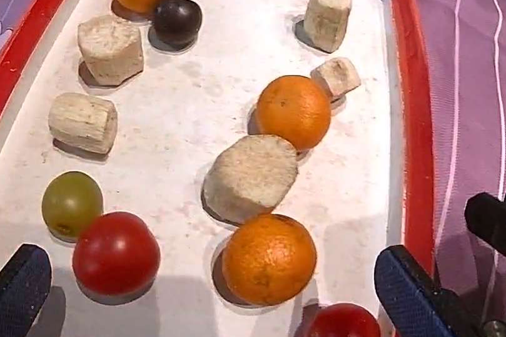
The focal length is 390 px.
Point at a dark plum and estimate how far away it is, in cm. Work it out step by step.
Position in the image: (176, 21)
Edge pixels: (152, 12), (198, 30)
Size in pixels = √((198 − 152)² + (30 − 12)²) = 49 px
True size ≈ 2.6 cm
Depth = focal length × true size / size in pixels = 390 × 2.6 / 49 = 20.7 cm
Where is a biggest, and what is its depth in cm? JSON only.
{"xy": [250, 177], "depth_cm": 14.5}
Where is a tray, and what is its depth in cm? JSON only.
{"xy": [413, 102], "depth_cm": 18.5}
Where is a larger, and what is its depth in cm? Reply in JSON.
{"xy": [115, 253], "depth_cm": 12.7}
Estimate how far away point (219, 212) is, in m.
0.157
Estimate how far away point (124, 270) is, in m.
0.128
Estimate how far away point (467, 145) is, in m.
0.198
